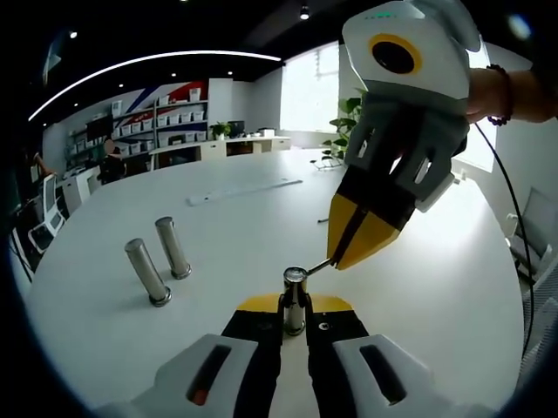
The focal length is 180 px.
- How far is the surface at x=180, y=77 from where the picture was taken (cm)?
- approximately 346.3cm
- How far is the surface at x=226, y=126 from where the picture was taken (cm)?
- approximately 289.8cm
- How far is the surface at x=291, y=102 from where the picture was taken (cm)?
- approximately 361.6cm
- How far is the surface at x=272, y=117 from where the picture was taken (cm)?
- approximately 426.6cm
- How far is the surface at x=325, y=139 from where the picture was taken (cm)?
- approximately 307.8cm
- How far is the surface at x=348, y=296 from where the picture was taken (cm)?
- approximately 15.4cm
